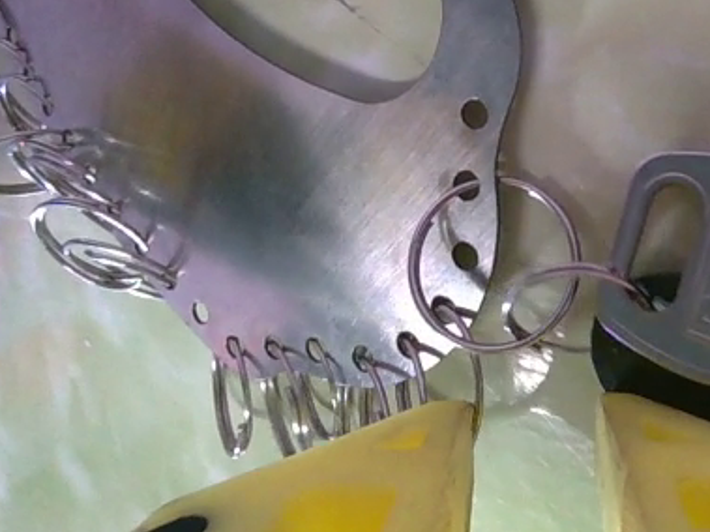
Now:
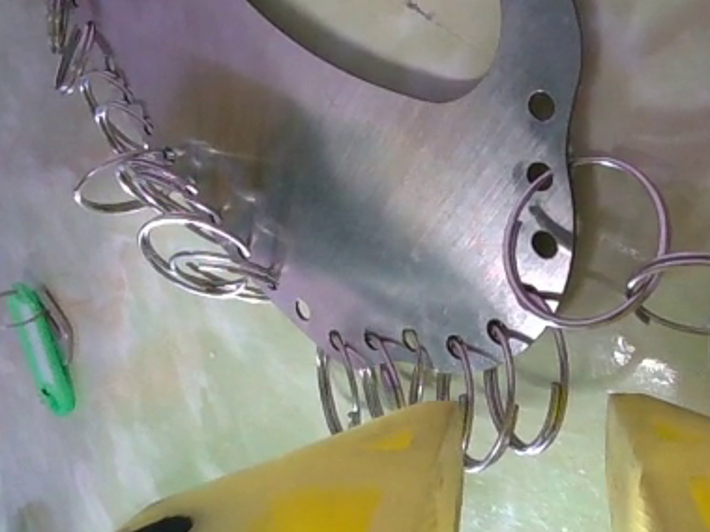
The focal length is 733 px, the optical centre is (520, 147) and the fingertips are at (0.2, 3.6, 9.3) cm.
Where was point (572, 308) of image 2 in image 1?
[485, 322]
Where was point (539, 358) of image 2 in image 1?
[446, 376]
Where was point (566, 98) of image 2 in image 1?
[501, 108]
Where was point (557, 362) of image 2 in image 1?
[471, 380]
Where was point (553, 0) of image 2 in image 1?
[496, 10]
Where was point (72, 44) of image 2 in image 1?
out of view
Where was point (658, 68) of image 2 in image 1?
[578, 81]
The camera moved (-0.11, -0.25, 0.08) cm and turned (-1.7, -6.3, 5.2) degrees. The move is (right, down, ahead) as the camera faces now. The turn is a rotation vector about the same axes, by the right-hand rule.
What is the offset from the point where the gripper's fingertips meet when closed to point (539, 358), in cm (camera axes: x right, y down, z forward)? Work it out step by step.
In image 1: (446, 376)
Lens distortion: small
Without the rotation = (446, 376) rotated by (1.7, 6.3, -5.2) degrees = (547, 354)
Shift in x = 547 - 539 = 8 px, too small to triangulate
Estimated depth ≈ 11.3 cm
Right of the camera = (x - centre x) × depth / focal length = (539 - 520) × 11.3 / 733 = 0.3 cm
Down from the camera = (y - centre y) × depth / focal length = (358 - 147) × 11.3 / 733 = 3.3 cm
From the fingertips = (right, down, depth) - fingertips = (0.3, 3.3, 11.3) - (0.2, 3.6, 9.3) = (0.1, -0.3, 2.0) cm
Would closing now pinch that exact spot? no
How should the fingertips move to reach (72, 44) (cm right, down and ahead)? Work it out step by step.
In image 1: out of view, so can't triangulate
Estimated depth ≈ 18.4 cm
Right of the camera ≈ -11.4 cm
Down from the camera ≈ -2.6 cm
From the fingertips = (right, down, depth) - fingertips = (-11.4, -2.6, 18.4) - (0.2, 3.6, 9.3) = (-11.6, -6.2, 9.1) cm
Would closing now pinch that exact spot? no
